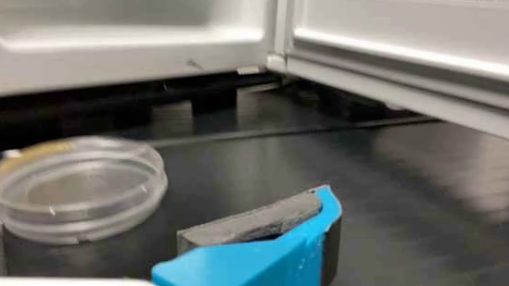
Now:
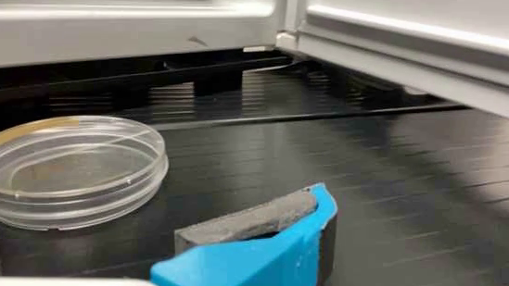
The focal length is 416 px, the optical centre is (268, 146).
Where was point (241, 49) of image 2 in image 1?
[236, 72]
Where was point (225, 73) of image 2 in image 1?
[220, 93]
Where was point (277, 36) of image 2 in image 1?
[268, 59]
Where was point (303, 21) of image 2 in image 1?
[291, 45]
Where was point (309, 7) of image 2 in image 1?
[295, 32]
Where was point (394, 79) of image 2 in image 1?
[375, 96]
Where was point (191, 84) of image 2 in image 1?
[189, 105]
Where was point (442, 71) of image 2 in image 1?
[416, 88]
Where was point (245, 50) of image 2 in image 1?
[239, 72]
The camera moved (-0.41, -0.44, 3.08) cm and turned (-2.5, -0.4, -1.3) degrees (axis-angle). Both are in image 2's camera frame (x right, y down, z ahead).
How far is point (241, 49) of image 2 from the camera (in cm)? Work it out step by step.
In image 1: (236, 72)
Lens distortion: small
With the camera's turn undone = (236, 72) rotated by (2.5, 0.4, 1.3) degrees = (241, 52)
Disparity in y = 52 - 49 = 3 px, too small to triangulate
Estimated depth ~ 43.4 cm
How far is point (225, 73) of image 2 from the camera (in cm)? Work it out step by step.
In image 1: (220, 93)
Lens distortion: small
With the camera's turn undone = (220, 93) rotated by (2.5, 0.4, 1.3) degrees = (224, 73)
Disparity in x = 224 - 225 = -1 px, too small to triangulate
Estimated depth ~ 41.1 cm
